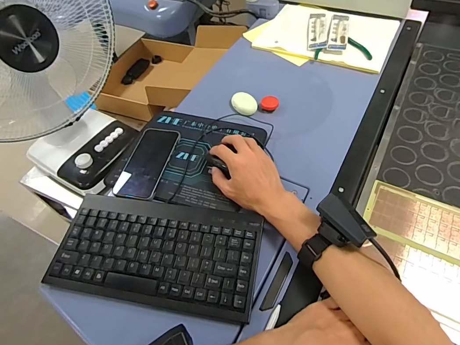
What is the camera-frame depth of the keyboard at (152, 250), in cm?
43.6
